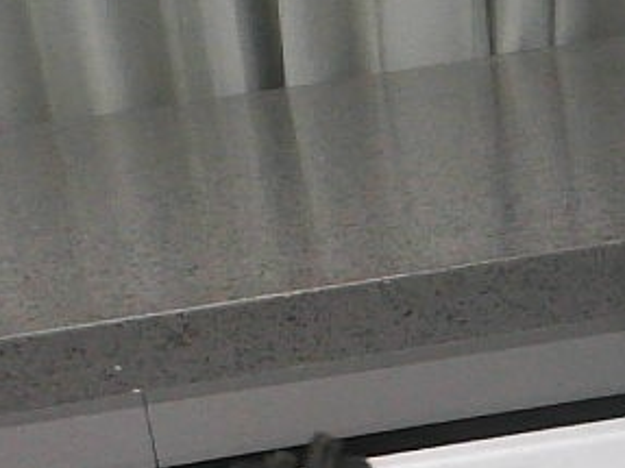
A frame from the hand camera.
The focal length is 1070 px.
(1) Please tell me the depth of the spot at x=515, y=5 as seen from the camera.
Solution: 1.108 meters.
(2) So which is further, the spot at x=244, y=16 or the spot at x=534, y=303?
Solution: The spot at x=244, y=16.
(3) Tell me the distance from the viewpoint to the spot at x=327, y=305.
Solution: 0.511 meters.
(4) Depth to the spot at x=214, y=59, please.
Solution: 1.113 meters.
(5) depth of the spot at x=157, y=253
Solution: 0.602 meters.
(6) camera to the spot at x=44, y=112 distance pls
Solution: 1.146 meters.
